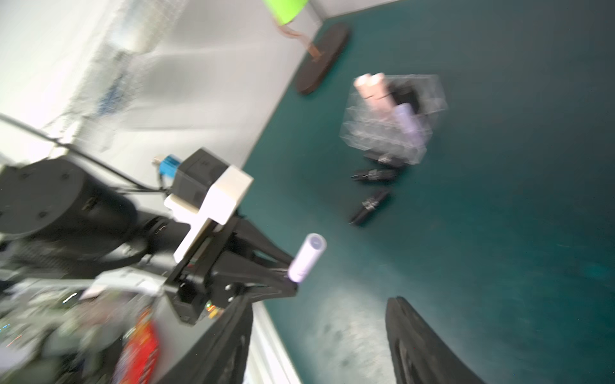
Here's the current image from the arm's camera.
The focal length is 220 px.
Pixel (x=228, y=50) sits sixty-three centimetres from the camera.
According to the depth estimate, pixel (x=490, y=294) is twenty-four centimetres from the camera.
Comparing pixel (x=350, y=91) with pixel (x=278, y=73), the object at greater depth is pixel (x=278, y=73).
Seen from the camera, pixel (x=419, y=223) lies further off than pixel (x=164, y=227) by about eleven centimetres.
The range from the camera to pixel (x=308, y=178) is fifty-one centimetres.
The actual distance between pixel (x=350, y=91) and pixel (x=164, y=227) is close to forty-seven centimetres.
